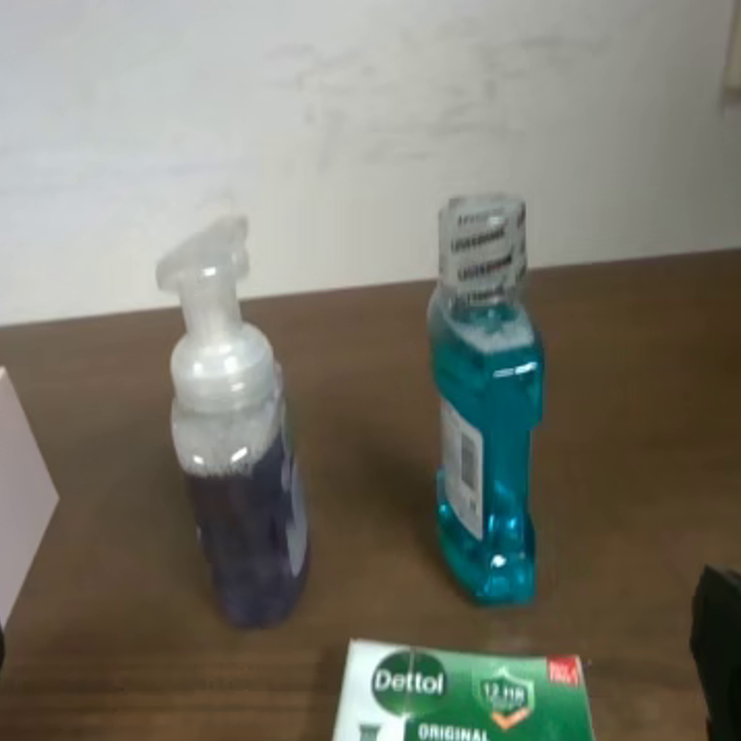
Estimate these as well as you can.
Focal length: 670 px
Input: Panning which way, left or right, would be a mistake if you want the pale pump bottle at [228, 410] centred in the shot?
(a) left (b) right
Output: (b)
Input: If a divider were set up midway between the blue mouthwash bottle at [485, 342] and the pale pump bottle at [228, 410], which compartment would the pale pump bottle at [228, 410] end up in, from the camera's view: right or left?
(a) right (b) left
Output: (b)
